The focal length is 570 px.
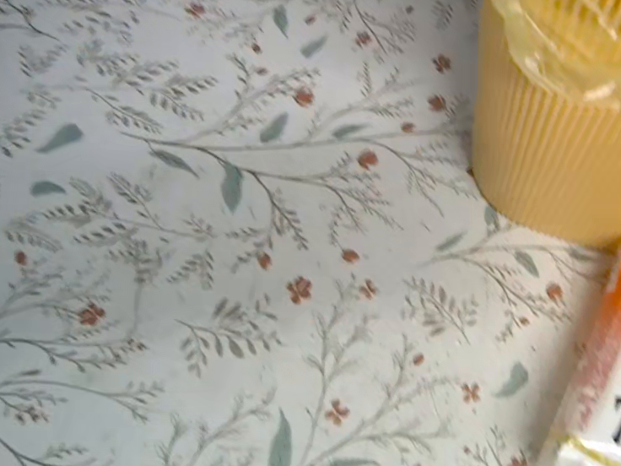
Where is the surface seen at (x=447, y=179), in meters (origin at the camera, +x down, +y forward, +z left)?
(-0.037, 0.416, -0.104)

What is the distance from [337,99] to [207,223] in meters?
0.133

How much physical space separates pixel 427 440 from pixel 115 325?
0.208 meters

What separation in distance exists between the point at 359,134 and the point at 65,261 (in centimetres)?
21.2

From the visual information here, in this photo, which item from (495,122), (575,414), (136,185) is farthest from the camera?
(136,185)

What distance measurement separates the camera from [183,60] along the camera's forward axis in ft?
1.610

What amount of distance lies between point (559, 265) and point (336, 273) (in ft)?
0.516

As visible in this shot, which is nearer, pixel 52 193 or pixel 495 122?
pixel 495 122

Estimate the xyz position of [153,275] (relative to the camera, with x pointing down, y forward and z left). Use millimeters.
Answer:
(25, 417, 97)

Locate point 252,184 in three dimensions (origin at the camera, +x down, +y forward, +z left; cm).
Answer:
(-3.4, 43.6, 3.7)

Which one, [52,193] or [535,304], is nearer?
[535,304]

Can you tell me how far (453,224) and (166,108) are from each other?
0.235m

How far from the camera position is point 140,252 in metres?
0.425

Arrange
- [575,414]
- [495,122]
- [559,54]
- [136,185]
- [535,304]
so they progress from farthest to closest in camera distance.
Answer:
[136,185]
[535,304]
[495,122]
[575,414]
[559,54]

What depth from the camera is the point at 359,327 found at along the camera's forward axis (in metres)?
0.382

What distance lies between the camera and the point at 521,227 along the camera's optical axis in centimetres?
39.2

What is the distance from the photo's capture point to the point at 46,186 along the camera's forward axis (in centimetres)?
45.5

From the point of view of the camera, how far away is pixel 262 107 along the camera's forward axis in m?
0.463

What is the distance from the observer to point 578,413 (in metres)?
0.295

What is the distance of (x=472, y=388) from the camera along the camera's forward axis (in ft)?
1.162

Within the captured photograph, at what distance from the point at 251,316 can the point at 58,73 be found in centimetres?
24.8

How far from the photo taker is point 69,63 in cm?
50.1

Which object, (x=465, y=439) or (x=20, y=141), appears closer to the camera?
(x=465, y=439)
